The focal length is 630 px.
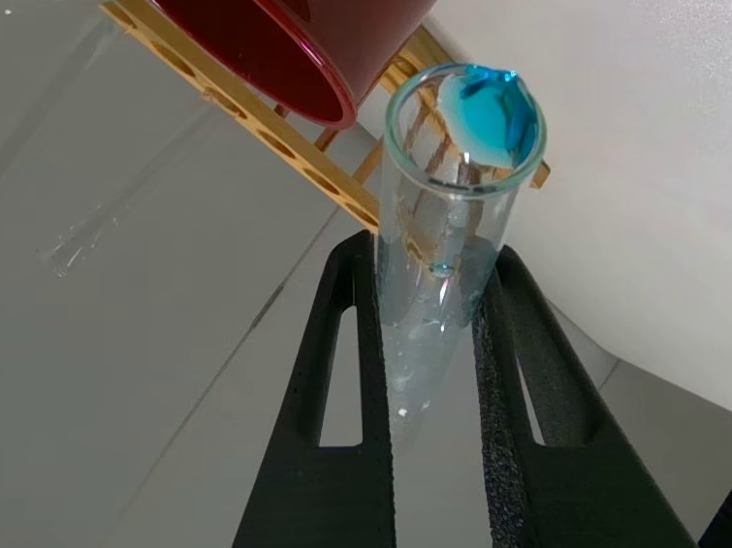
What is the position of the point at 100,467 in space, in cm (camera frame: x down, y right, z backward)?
(16.7, -22.9, -53.9)

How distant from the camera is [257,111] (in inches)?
10.93

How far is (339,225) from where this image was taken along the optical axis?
56.9cm

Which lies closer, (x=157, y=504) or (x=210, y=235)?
(x=210, y=235)

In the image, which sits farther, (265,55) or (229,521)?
(229,521)

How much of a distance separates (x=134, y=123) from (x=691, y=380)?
21.91 inches

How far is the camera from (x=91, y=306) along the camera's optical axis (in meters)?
0.495

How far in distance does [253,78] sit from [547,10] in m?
0.114

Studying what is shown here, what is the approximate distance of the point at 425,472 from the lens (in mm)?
683

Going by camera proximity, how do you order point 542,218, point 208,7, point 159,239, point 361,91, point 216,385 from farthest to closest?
point 216,385, point 159,239, point 542,218, point 208,7, point 361,91

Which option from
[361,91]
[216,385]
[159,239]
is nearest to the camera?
[361,91]

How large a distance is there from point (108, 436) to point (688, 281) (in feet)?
1.523

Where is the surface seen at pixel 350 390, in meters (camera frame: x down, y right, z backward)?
(0.114, -0.015, -0.613)

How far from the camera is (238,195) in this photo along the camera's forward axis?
52.0 centimetres

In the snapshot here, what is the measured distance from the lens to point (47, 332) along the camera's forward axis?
19.17 inches

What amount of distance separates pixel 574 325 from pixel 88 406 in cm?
52.0

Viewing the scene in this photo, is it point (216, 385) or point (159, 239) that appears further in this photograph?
point (216, 385)

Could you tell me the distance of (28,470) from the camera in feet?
1.692

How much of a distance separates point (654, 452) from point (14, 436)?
0.785 meters

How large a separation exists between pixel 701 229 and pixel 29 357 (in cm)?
47.3

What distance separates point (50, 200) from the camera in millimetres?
459

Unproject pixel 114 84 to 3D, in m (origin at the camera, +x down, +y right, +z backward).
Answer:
(-0.138, -0.182, -0.455)

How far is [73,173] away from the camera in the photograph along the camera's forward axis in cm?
46.0
